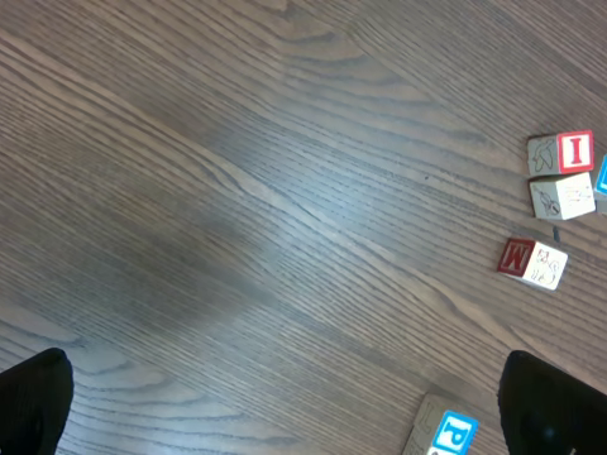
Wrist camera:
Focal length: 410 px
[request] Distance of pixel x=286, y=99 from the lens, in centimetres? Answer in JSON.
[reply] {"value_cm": 30.1}
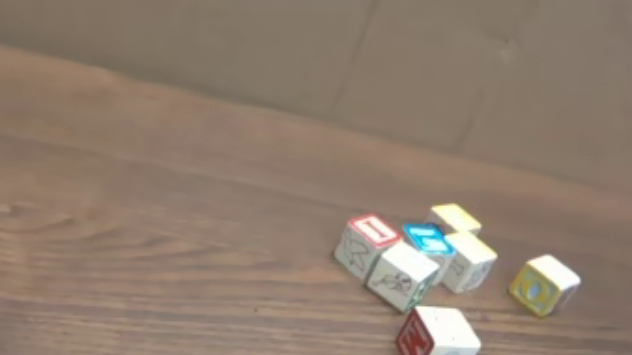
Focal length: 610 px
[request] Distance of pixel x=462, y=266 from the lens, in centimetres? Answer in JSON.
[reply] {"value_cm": 43.6}
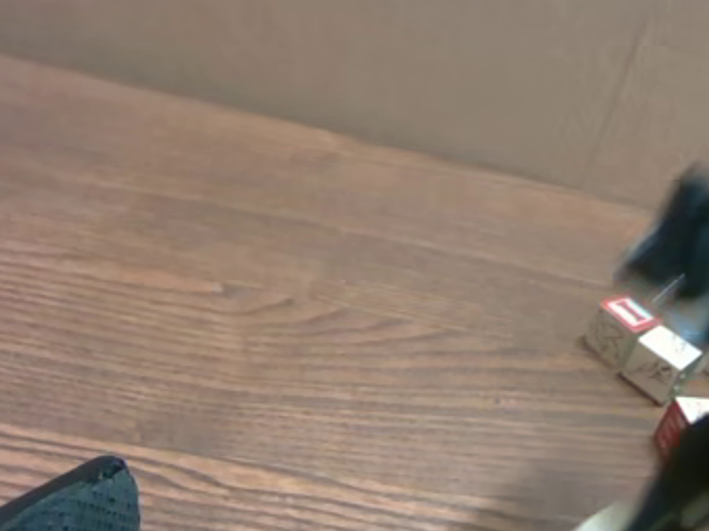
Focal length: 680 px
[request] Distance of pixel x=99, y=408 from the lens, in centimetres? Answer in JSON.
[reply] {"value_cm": 31.5}
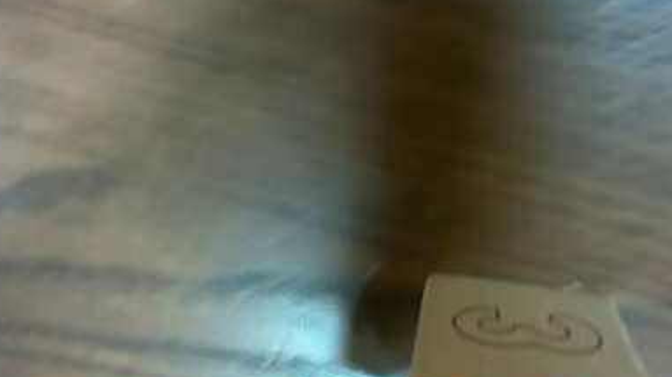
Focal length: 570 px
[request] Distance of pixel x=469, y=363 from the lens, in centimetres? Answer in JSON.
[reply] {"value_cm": 7.7}
